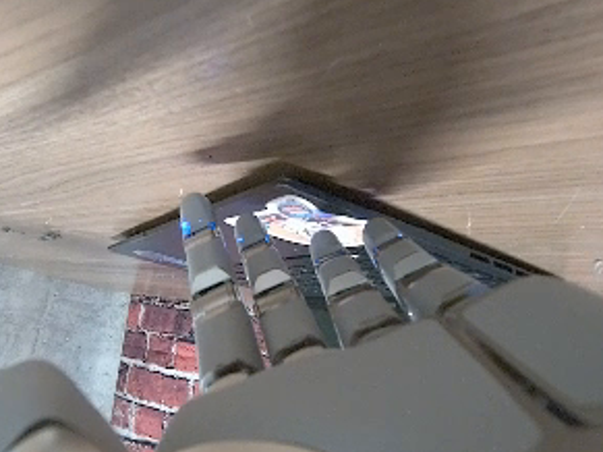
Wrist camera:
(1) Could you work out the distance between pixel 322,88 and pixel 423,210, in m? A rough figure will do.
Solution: About 0.11 metres, straight-line.
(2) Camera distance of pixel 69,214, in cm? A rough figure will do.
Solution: Looks like 35 centimetres.
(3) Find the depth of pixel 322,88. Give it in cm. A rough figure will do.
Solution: About 14 centimetres.
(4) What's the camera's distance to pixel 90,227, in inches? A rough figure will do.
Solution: Somewhere near 15 inches.
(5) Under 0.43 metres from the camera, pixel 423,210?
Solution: Yes.
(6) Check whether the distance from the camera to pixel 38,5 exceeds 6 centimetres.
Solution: Yes.
